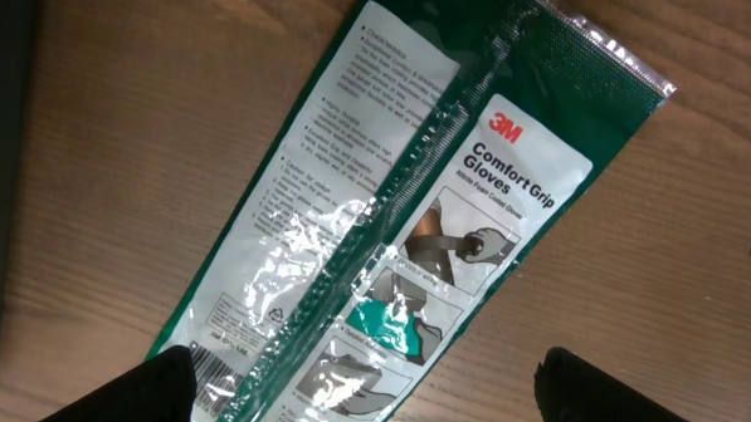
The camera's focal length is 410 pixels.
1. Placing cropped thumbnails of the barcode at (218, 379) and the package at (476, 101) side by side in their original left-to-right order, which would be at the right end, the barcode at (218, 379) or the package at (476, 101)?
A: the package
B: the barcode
A
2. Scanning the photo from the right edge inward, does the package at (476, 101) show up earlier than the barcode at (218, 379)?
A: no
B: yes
B
